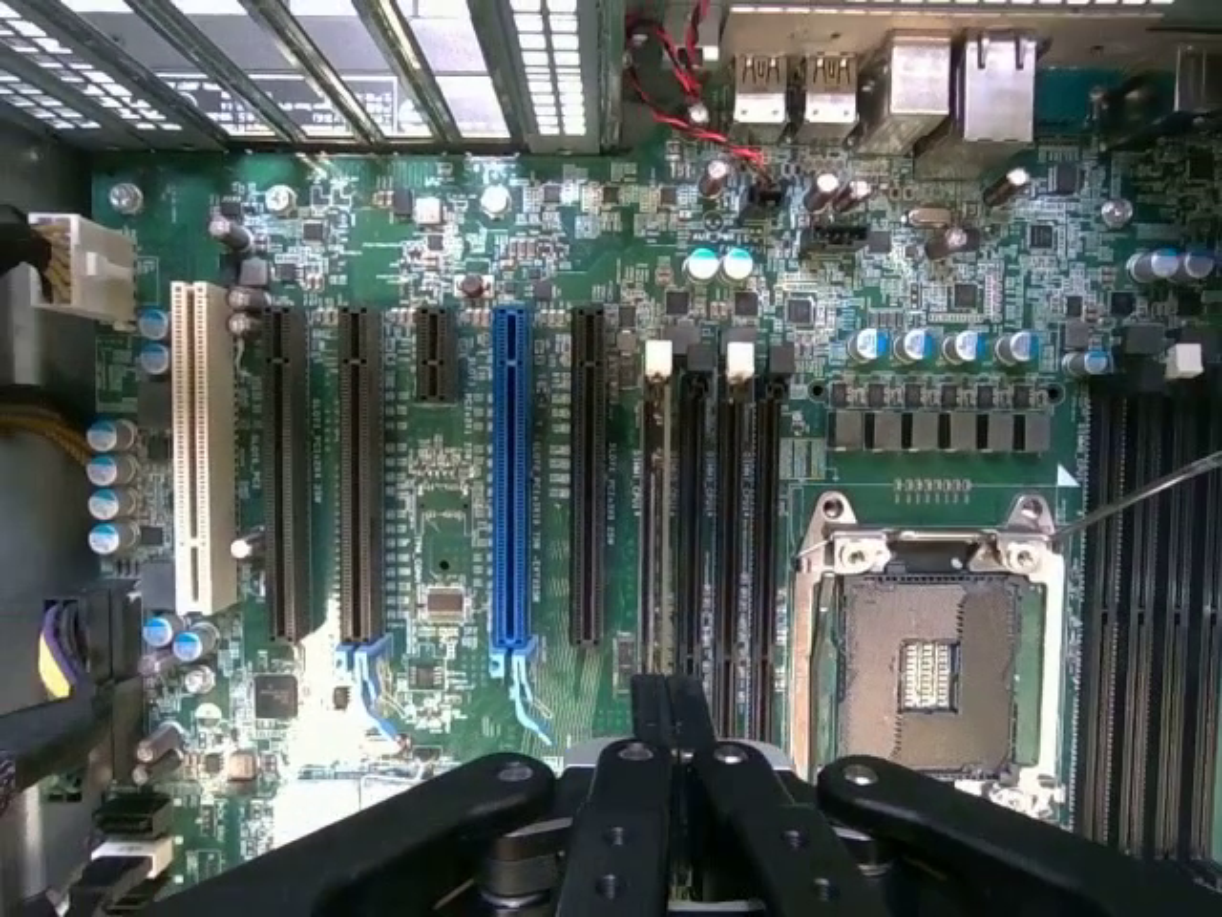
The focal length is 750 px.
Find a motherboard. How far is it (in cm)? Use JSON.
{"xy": [442, 554], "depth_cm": 20.9}
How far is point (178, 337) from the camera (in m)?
0.190
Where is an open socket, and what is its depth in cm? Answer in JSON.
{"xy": [936, 669], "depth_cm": 20.9}
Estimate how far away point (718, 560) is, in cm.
20.7
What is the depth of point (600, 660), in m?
0.210
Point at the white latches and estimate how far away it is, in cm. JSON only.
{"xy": [659, 356], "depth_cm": 18.8}
